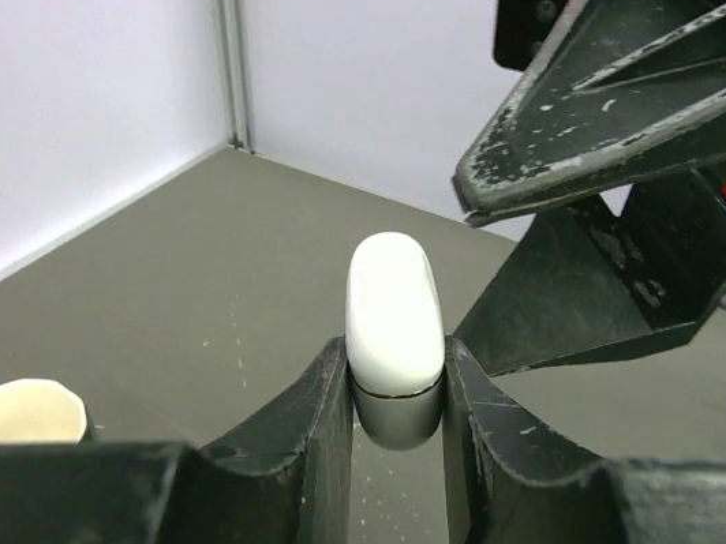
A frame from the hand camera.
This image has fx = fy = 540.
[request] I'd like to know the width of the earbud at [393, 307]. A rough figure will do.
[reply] That'd be about 21 millimetres.
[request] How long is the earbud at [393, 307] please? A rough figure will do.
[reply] 52 millimetres end to end.
